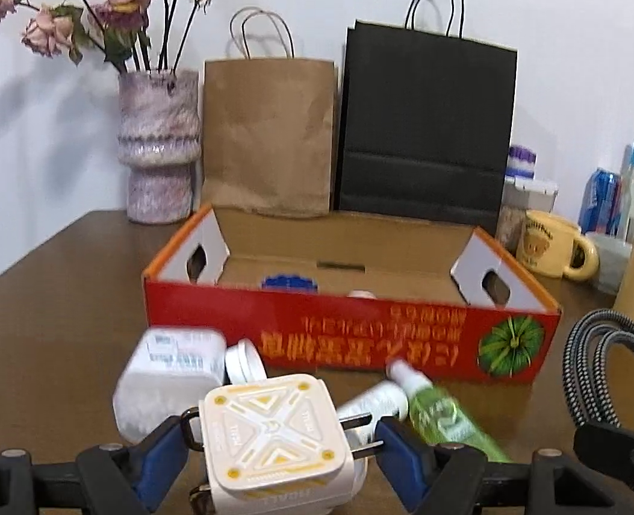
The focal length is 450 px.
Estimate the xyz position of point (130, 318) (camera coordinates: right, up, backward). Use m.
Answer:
(-0.176, -0.055, -0.398)

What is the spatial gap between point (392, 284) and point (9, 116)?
0.78 meters

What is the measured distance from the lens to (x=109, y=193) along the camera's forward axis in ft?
2.52

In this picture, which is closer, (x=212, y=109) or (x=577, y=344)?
(x=577, y=344)

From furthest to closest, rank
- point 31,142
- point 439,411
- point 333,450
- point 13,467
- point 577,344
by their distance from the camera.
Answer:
point 31,142
point 439,411
point 577,344
point 333,450
point 13,467

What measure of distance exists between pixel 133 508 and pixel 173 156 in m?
0.63

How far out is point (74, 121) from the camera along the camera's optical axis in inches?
28.28

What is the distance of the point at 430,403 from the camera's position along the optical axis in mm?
274

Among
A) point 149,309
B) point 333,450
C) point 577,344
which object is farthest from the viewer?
point 149,309

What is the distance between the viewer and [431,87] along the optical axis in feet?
2.01

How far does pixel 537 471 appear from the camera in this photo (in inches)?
3.22

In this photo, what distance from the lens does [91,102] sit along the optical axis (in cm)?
70.9

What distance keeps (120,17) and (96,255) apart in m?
0.32

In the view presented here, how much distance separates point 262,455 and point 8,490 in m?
0.07

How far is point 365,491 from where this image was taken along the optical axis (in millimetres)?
233

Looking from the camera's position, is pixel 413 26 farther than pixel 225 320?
Yes

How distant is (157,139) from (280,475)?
0.60m

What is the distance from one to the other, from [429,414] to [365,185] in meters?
0.44

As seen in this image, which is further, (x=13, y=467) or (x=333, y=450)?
(x=333, y=450)

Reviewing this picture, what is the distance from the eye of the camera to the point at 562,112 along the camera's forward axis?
2.388 ft

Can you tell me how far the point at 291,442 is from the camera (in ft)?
0.39

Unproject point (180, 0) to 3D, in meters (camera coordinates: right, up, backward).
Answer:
(-0.218, 0.445, -0.652)

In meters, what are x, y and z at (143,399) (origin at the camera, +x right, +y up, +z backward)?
(-0.102, -0.083, -0.242)
